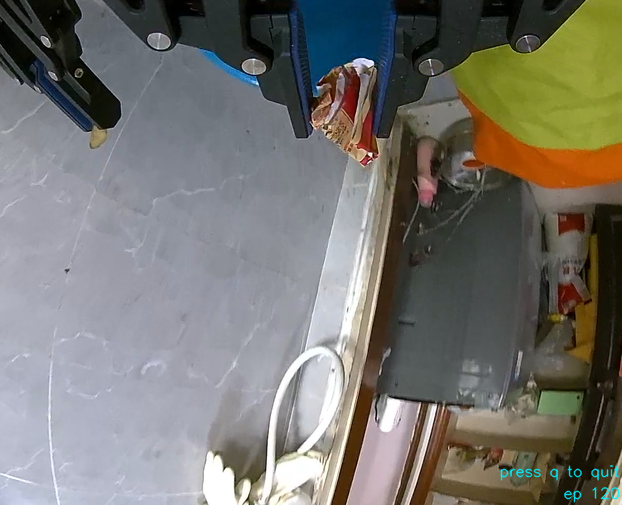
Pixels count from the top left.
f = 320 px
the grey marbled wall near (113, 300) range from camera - 47.5 centimetres.
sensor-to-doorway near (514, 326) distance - 81.9 centimetres.
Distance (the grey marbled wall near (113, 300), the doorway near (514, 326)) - 102.4 centimetres.
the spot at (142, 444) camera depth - 48.8 centimetres.
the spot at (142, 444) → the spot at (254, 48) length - 69.2 centimetres.
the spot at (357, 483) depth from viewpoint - 111.0 centimetres.
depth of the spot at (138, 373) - 50.3 centimetres.
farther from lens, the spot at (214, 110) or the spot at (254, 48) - The spot at (214, 110).
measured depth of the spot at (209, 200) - 61.4 centimetres.
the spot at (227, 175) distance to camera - 64.1 centimetres.
